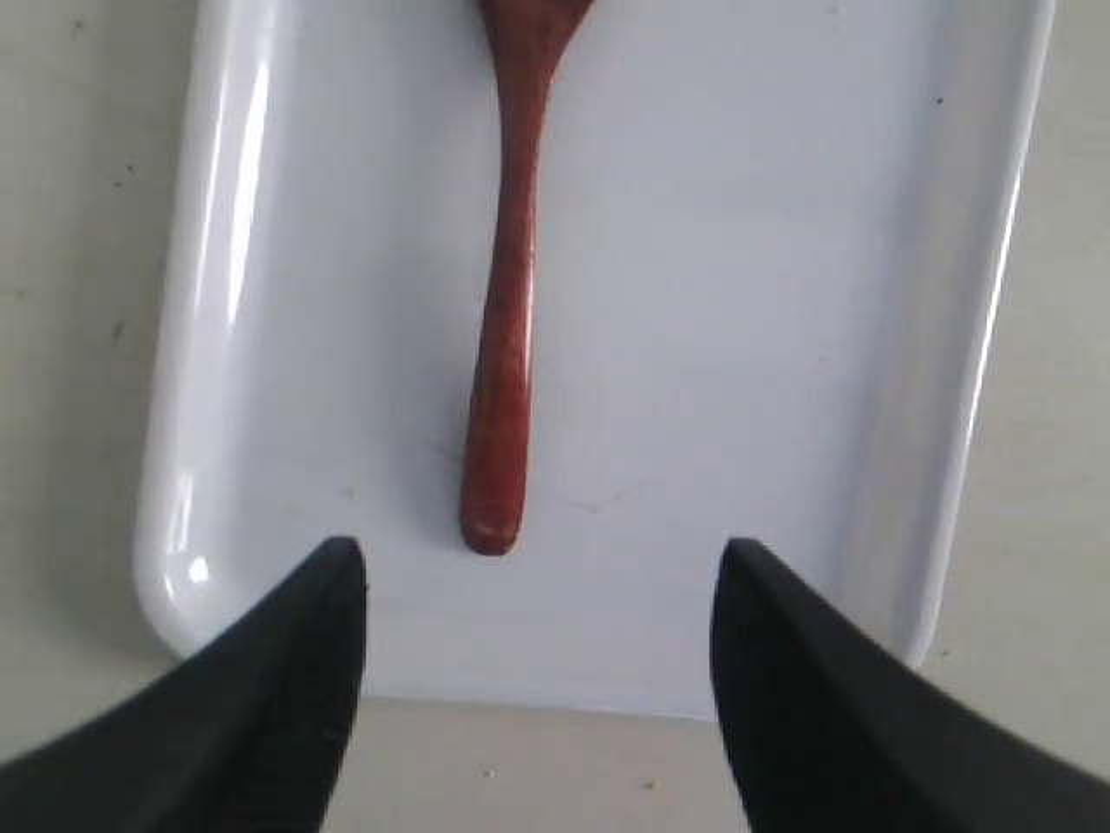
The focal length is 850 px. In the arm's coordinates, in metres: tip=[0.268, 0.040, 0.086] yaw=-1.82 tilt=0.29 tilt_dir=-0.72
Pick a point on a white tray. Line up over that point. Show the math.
White tray: pixel (781, 181)
Spot straight below the gripper: (493, 471)
Offset right in the picture ~ 0.073 m
Offset up in the picture ~ 0.073 m
Picture right, in the arm's axes = (cos(yaw), sin(yaw)) = (cos(-1.82), sin(-1.82)) = (-0.247, -0.969)
Picture up, in the arm's axes = (-sin(yaw), cos(yaw)) = (0.969, -0.247)
Move = offset right * picture right + offset up * picture up = 0.073 * (-0.247, -0.969) + 0.073 * (0.969, -0.247) = (0.053, -0.089) m
Goal = tip + move = (0.268, 0.040) + (0.053, -0.089) = (0.321, -0.049) m
Length of the move = sqrt(0.053**2 + (-0.089)**2) = 0.104 m
Lined up to begin with (within 0.02 m)? 0.104 >= 0.02, so no
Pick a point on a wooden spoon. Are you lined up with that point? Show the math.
Wooden spoon: pixel (529, 33)
Spot straight below the gripper: (493, 471)
Offset right in the picture ~ 0.007 m
Offset up in the picture ~ 0.105 m
Picture right, in the arm's axes = (cos(yaw), sin(yaw)) = (cos(-1.82), sin(-1.82)) = (-0.247, -0.969)
Picture up, in the arm's axes = (-sin(yaw), cos(yaw)) = (0.969, -0.247)
Move = offset right * picture right + offset up * picture up = 0.007 * (-0.247, -0.969) + 0.105 * (0.969, -0.247) = (0.100, -0.033) m
Goal = tip + move = (0.268, 0.040) + (0.100, -0.033) = (0.368, 0.007) m
Length of the move = sqrt(0.100**2 + (-0.033)**2) = 0.105 m
Lined up (within 0.02 m)? 0.105 >= 0.02, so no
